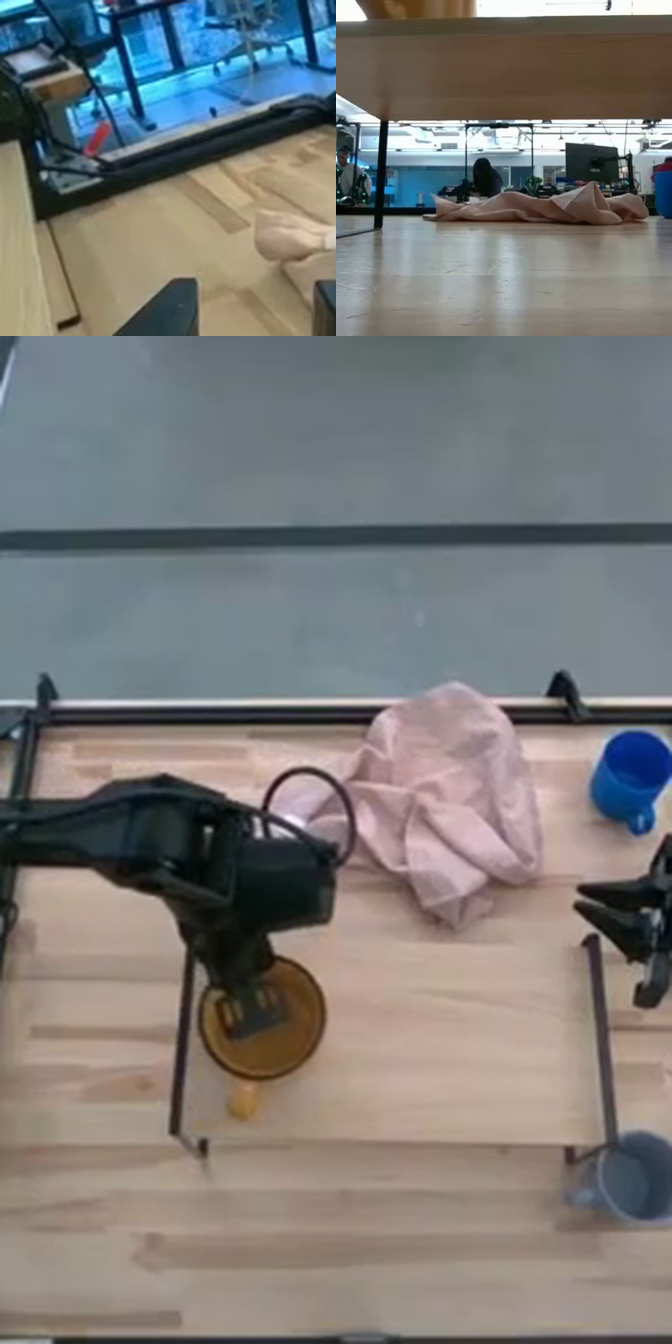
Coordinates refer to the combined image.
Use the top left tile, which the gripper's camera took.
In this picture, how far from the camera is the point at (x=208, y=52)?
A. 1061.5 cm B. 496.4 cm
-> B. 496.4 cm
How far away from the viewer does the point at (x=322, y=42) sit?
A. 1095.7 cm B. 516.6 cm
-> B. 516.6 cm
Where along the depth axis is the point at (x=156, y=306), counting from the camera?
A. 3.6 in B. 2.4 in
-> A. 3.6 in
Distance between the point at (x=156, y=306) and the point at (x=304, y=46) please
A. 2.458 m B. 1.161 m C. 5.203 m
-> C. 5.203 m
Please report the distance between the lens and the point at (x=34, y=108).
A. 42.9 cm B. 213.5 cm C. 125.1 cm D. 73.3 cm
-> D. 73.3 cm
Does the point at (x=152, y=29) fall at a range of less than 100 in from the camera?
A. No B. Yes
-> A. No
